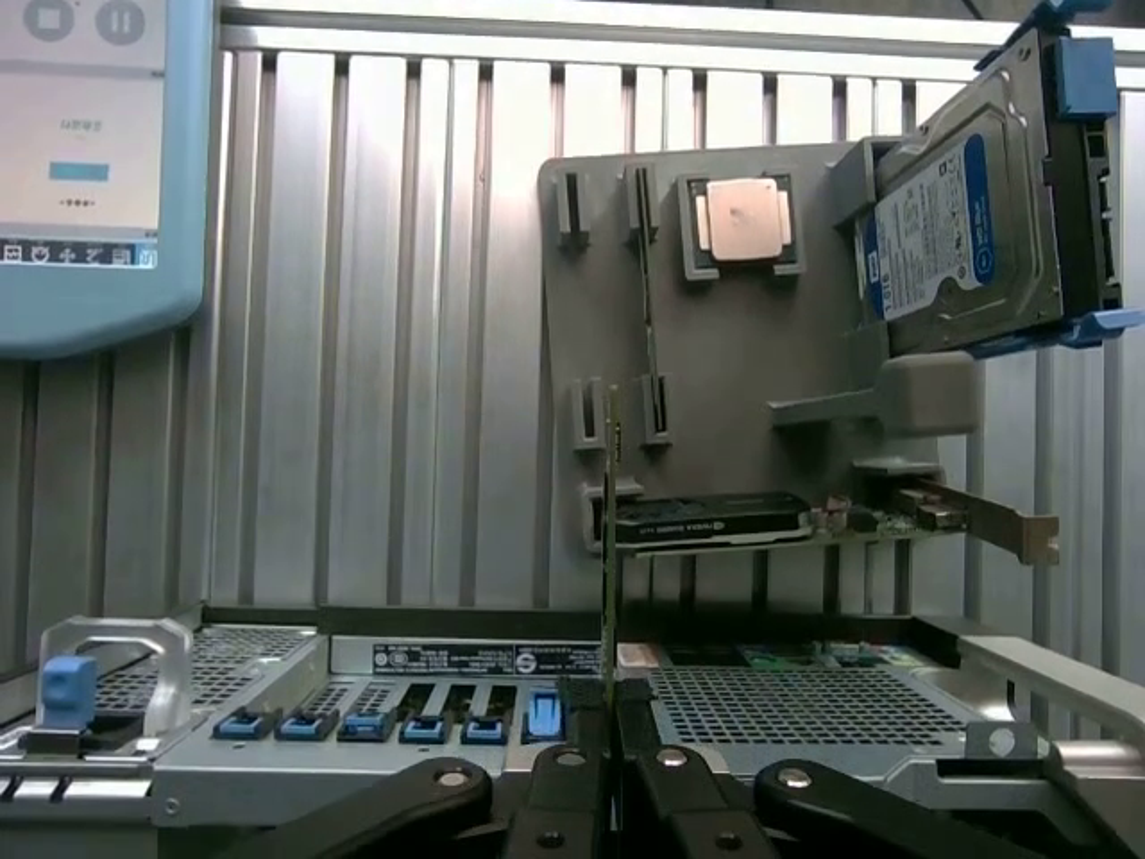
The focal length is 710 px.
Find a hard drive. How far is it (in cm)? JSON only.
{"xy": [984, 246], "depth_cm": 27.0}
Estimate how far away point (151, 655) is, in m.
0.316
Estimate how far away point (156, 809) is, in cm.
20.8
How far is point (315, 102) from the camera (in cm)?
38.4
